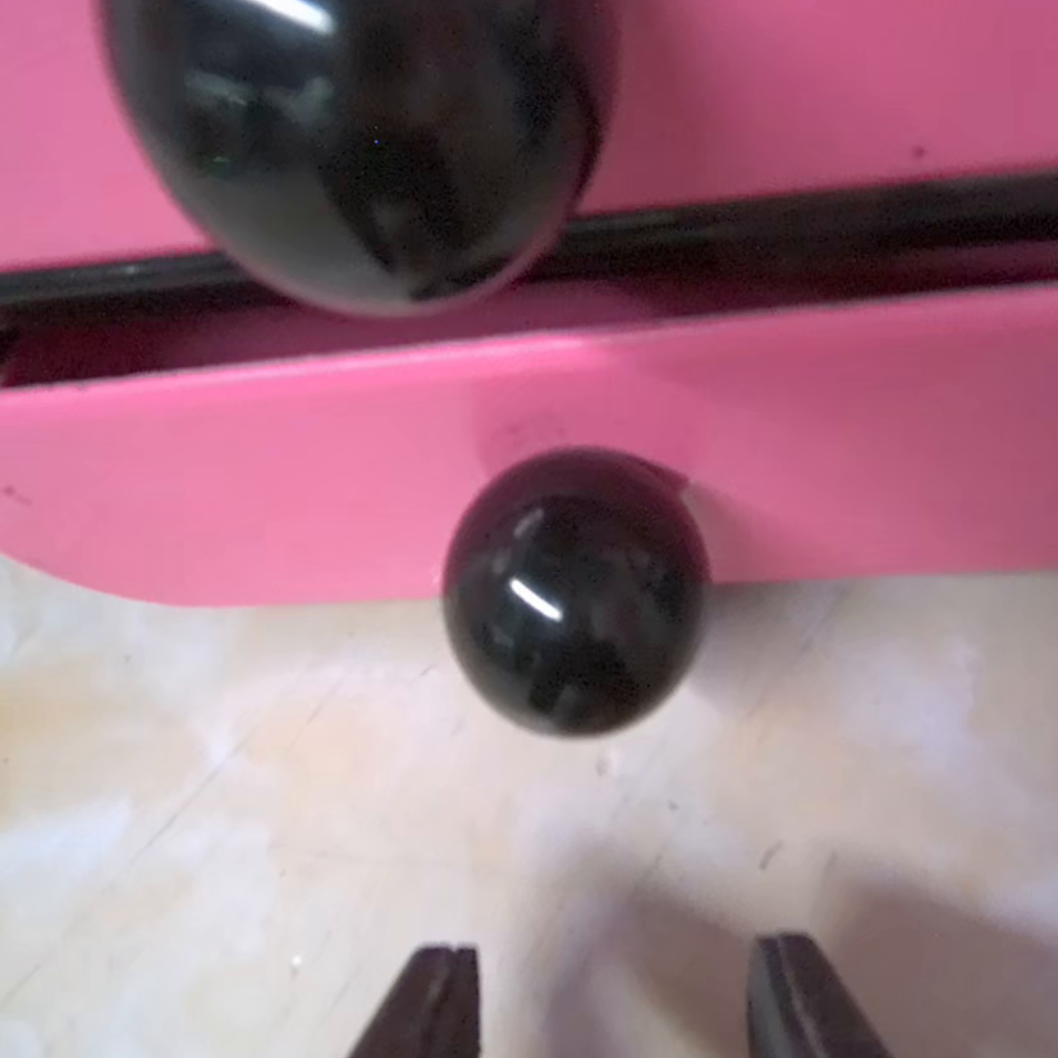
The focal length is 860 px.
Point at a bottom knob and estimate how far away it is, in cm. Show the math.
Location: (572, 581)
Opposite edges: (443, 572), (701, 611)
Apparent size = sqrt((701 - 443)^2 + (611 - 572)^2) = 261 px
Physical size ≈ 2.8 cm
Depth = focal length * physical size / apparent size = 860 * 2.8 / 261 = 9.2 cm
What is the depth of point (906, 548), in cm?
10.8
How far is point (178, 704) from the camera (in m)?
0.14
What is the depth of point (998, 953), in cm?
10.4
